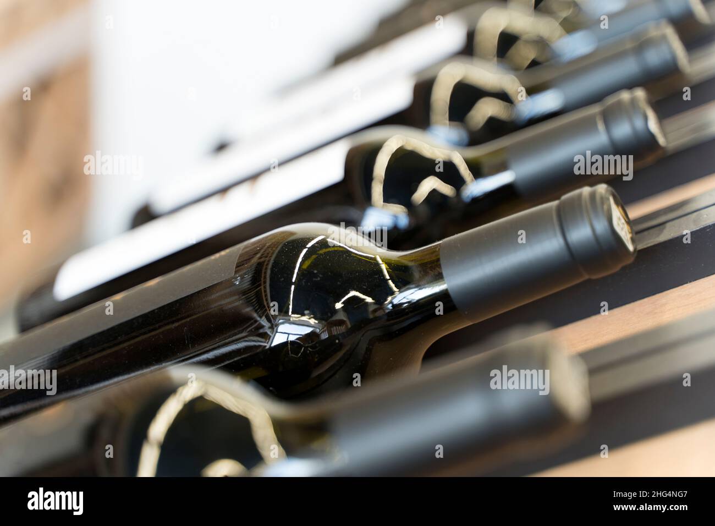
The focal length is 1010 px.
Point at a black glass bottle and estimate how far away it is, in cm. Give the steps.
Pixel: (368, 195)
Edges: (23, 305), (653, 124)
Apparent span = sqrt((653 - 23)**2 + (305 - 124)**2) = 655 px
Physical span ~ 27.0 cm
Depth = focal length * physical span / apparent span = 1010 * 27.0 / 655 = 41.6 cm
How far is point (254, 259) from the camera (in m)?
0.36
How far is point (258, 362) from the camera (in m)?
0.35
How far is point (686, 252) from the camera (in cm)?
34.3
